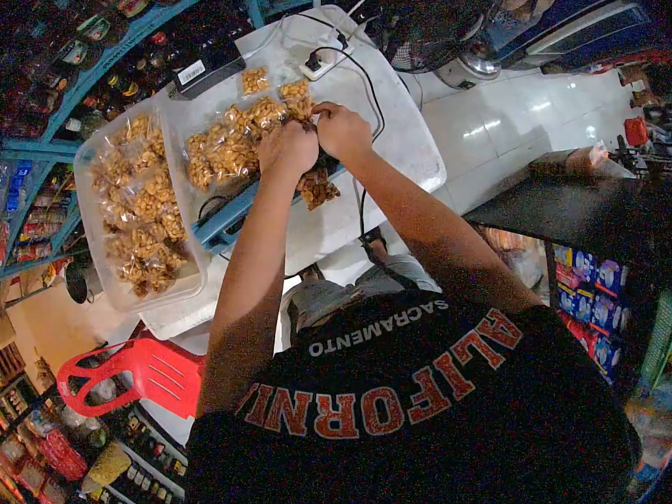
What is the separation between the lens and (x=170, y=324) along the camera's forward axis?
1.545ft

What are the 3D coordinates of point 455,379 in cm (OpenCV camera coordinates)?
(7.2, 7.6, 13.2)

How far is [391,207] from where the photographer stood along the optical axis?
0.283 metres

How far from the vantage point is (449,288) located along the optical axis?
0.836 feet

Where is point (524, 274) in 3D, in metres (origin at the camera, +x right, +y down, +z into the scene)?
(0.796, 0.090, 0.892)

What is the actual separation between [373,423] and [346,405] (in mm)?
21

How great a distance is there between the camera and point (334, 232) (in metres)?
0.470

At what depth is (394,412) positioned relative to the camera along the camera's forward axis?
137 mm

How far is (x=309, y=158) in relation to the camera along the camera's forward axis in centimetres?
30.5

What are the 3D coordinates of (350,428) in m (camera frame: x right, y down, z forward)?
(0.010, 0.109, 0.136)

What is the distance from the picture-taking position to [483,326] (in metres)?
0.149

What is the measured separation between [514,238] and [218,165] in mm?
1042

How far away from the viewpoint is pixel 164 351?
87.8 cm

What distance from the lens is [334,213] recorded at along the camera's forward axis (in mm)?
456
